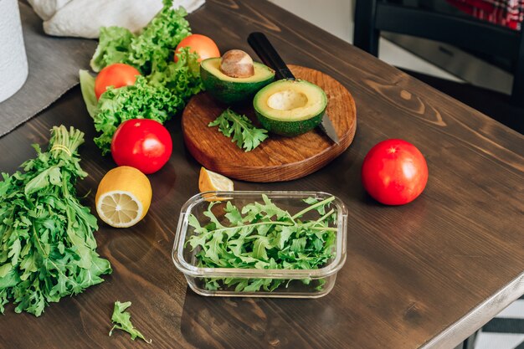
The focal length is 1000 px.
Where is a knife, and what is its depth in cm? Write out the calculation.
Position in the image: (284, 73)
Opposite edges: (251, 33), (338, 141)
Apparent size = sqrt((338 - 251)**2 + (141 - 33)**2) = 139 px
Actual size ~ 18.4 cm
Depth = focal length * actual size / apparent size = 1000 * 18.4 / 139 = 132.4 cm
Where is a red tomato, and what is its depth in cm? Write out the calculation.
Position in the image: (394, 172)
Opposite edges: (365, 157), (423, 187)
Apparent size = sqrt((423 - 365)**2 + (187 - 157)**2) = 65 px
Actual size ~ 7.5 cm
Depth = focal length * actual size / apparent size = 1000 * 7.5 / 65 = 115.4 cm
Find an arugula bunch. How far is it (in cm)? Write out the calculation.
Position in the image: (264, 242)
Opposite edges: (192, 248), (336, 230)
Apparent size = sqrt((336 - 192)**2 + (248 - 230)**2) = 145 px
Actual size ~ 15.3 cm
Depth = focal length * actual size / apparent size = 1000 * 15.3 / 145 = 105.5 cm
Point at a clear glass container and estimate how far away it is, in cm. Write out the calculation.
Position in the image: (290, 277)
Opposite edges: (174, 243), (345, 252)
Apparent size = sqrt((345 - 174)**2 + (252 - 243)**2) = 171 px
Actual size ~ 18.1 cm
Depth = focal length * actual size / apparent size = 1000 * 18.1 / 171 = 105.8 cm
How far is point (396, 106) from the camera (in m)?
1.306
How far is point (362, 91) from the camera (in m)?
1.341
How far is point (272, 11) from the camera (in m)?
1.541
